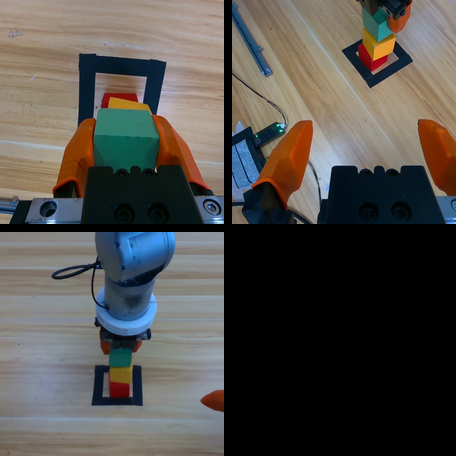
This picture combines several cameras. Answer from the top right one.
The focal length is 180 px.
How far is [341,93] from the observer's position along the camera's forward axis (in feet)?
1.153

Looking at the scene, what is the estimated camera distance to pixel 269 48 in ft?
1.308

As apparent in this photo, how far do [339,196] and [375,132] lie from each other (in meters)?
0.258

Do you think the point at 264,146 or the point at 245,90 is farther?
the point at 245,90

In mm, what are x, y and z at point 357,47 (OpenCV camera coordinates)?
(29, -130, 374)

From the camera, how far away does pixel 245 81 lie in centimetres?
38.4

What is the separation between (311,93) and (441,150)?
0.287 metres

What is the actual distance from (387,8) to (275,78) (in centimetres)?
26.3

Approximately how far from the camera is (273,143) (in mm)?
341

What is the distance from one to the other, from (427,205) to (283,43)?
410 mm

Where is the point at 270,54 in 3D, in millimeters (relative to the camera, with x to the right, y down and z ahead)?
(-152, -120, 394)

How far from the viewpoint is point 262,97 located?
14.53 inches

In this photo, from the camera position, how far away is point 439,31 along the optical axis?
361 mm

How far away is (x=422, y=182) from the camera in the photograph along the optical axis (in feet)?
0.238

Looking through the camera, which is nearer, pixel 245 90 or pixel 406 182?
pixel 406 182

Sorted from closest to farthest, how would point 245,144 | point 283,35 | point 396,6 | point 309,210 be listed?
point 396,6 < point 309,210 < point 245,144 < point 283,35

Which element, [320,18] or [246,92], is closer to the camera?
[246,92]

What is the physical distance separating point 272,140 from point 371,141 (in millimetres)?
178

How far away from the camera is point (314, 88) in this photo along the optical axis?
36.1 centimetres

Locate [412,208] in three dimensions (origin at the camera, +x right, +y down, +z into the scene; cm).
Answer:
(2.5, 3.5, 6.4)

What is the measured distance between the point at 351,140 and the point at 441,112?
169 millimetres

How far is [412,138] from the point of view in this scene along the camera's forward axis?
312 mm

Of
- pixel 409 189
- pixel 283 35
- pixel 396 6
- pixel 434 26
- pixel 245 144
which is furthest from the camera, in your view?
pixel 283 35
